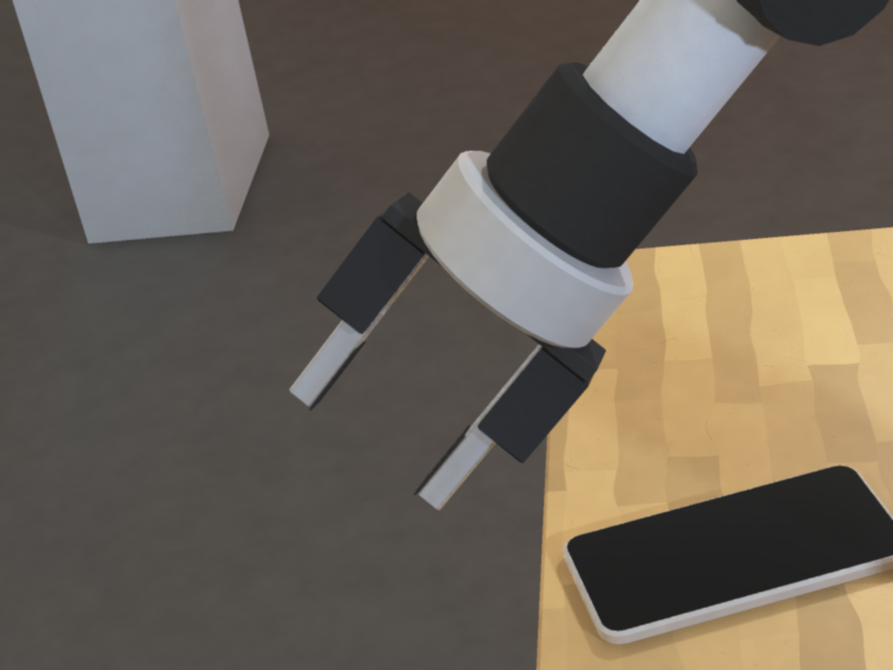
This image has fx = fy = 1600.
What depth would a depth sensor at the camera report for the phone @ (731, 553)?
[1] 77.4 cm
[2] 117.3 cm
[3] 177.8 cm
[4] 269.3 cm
1
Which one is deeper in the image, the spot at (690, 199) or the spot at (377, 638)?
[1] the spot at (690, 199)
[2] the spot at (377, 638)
1
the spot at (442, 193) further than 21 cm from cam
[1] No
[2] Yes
2
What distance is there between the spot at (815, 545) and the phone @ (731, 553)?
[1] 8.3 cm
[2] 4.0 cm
2
